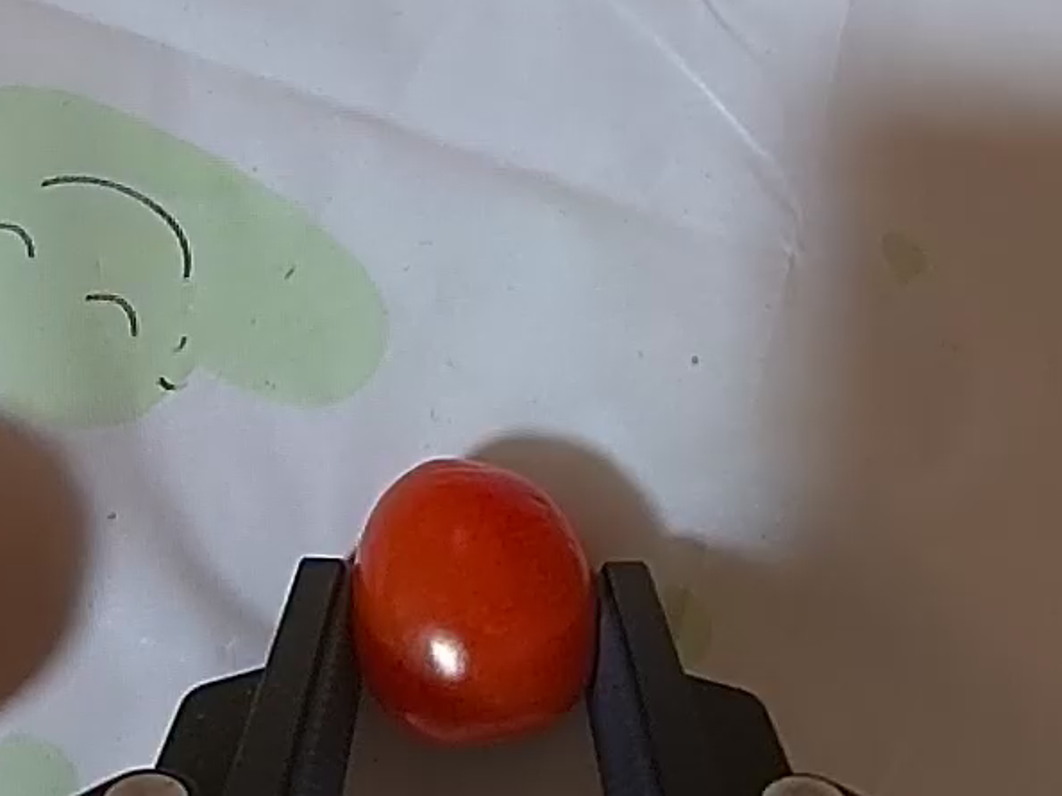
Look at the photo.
The physical width of the tomato comes out to 1 inch.
